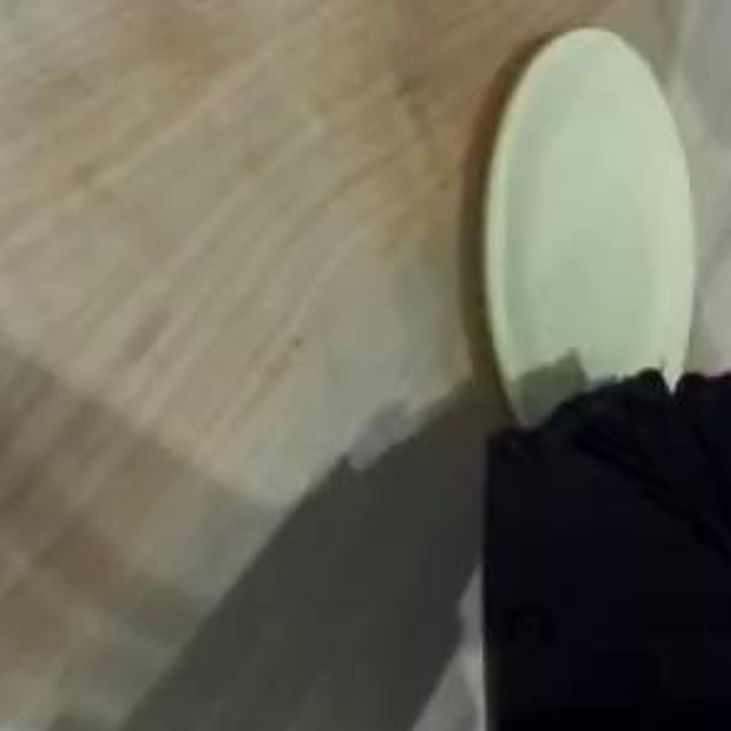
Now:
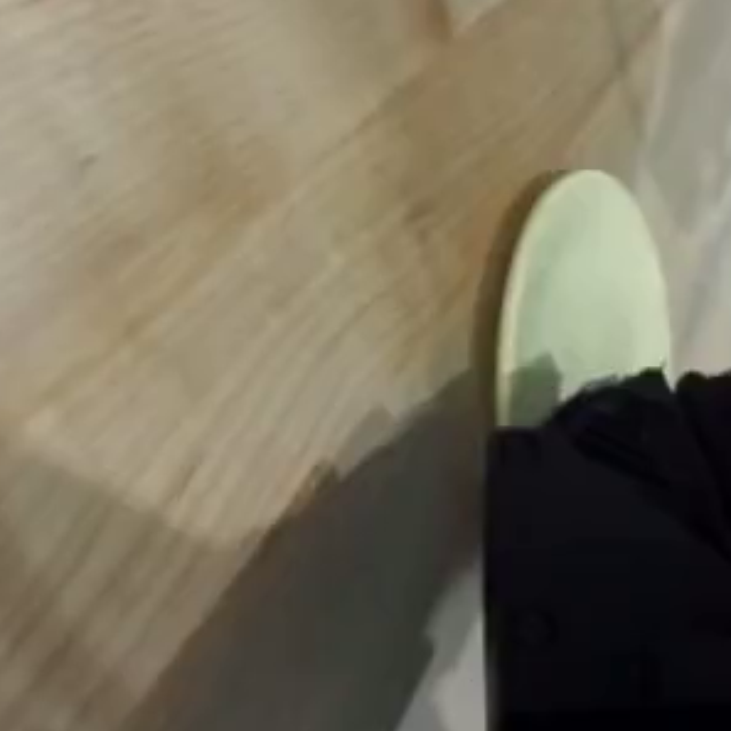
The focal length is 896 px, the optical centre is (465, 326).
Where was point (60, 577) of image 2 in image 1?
[7, 424]
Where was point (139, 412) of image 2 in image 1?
[91, 263]
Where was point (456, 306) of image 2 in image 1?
[455, 188]
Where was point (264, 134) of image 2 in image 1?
out of view
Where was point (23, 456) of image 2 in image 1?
out of view
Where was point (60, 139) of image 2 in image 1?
out of view
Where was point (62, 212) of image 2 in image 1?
out of view
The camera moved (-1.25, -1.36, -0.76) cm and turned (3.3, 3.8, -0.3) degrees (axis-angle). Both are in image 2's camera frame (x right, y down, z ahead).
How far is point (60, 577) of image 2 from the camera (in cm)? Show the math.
Same point in image 1: (7, 424)
Lens distortion: small
With the camera's turn undone = (7, 424) rotated by (-3.3, -3.8, 0.3) degrees = (-76, 479)
Parallax in x = -76 - 60 = -136 px
Pixels from centre = -76 - 465 = -541 px
Depth = (focal length * move right - pixels from centre * move ahead) / parallax = (896 * (-1.25) - (-541) * (-0.76)) / (-136) = (-1120 - 411.16) / (-136) = -1531.16 / (-136) = 11.3 cm
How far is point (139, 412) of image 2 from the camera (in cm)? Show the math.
Same point in image 1: (91, 263)
Lens distortion: small
With the camera's turn undone = (91, 263) rotated by (-3.3, -3.8, 0.3) degrees = (20, 311)
Parallax in x = 20 - 139 = -119 px
Pixels from centre = 20 - 465 = -445 px
Depth = (focal length * move right - pixels from centre * move ahead) / parallax = (896 * (-1.25) - (-445) * (-0.76)) / (-119) = (-1120 - 338.2) / (-119) = -1458.2 / (-119) = 12.3 cm
